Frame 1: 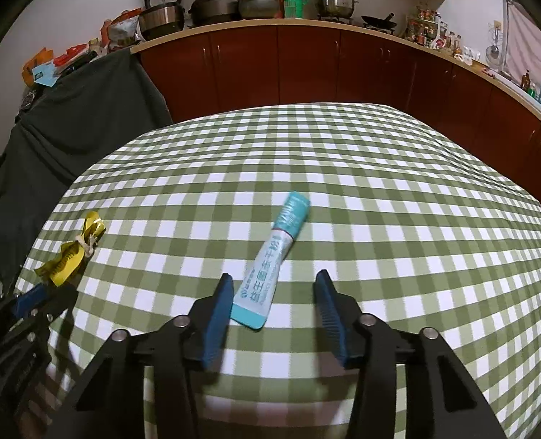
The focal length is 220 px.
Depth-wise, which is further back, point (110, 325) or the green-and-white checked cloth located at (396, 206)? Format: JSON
{"estimate": "green-and-white checked cloth located at (396, 206)"}
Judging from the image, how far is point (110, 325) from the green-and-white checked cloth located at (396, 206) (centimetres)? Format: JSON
{"estimate_cm": 23}
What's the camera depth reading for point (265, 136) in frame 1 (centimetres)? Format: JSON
{"estimate_cm": 27}
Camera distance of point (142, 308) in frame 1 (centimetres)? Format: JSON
{"estimate_cm": 11}
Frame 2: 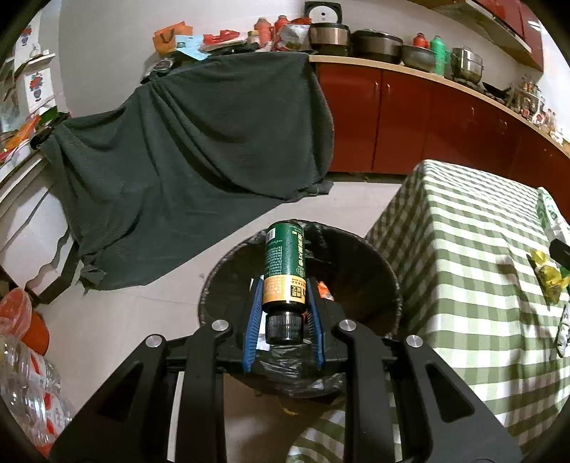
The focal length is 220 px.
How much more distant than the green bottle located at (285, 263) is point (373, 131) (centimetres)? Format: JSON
{"estimate_cm": 97}
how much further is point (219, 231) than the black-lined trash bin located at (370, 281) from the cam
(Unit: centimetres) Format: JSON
{"estimate_cm": 81}
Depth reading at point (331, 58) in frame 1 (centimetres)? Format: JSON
{"estimate_cm": 97}
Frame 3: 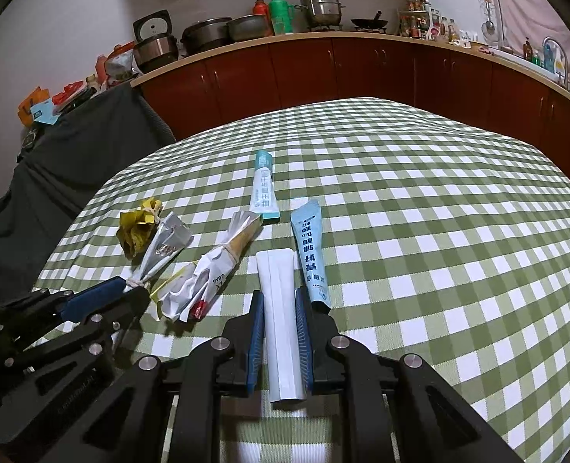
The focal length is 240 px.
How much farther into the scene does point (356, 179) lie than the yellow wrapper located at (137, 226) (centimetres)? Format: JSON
{"estimate_cm": 3}
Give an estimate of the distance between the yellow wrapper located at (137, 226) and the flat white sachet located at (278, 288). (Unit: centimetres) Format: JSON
{"estimate_cm": 13}
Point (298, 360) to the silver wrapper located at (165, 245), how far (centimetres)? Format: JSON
{"estimate_cm": 12}
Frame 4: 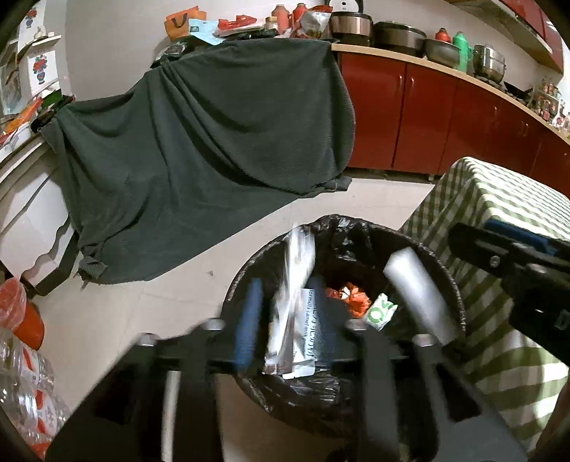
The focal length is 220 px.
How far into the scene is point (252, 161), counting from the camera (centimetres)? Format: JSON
{"estimate_cm": 115}
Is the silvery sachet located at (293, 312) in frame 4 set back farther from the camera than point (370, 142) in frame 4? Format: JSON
{"estimate": false}
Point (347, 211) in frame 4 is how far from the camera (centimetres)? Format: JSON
{"estimate_cm": 107}
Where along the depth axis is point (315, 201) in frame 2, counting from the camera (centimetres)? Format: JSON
{"estimate_cm": 122}
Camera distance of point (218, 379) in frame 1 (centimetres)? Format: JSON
{"estimate_cm": 9}
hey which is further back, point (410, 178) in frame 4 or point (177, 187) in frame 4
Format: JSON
{"estimate": "point (410, 178) in frame 4"}
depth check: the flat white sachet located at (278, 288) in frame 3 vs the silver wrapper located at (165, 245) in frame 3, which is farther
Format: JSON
{"estimate": "silver wrapper"}
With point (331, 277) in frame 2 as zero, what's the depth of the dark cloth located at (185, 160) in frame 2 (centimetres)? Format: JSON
{"estimate_cm": 82}
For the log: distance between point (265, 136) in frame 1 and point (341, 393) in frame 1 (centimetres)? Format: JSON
{"estimate_cm": 27}
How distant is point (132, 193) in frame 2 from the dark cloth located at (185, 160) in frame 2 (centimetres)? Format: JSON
{"estimate_cm": 36}
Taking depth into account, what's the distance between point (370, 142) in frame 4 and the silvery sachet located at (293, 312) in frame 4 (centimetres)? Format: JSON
{"estimate_cm": 121}
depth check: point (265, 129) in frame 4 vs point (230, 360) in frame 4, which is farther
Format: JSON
{"estimate": "point (265, 129) in frame 4"}
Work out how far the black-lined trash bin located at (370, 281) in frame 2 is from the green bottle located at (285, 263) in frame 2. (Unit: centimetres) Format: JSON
{"estimate_cm": 19}
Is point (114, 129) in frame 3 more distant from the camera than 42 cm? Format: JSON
{"estimate": true}
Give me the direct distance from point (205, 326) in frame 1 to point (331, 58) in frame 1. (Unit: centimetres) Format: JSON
{"estimate_cm": 137}
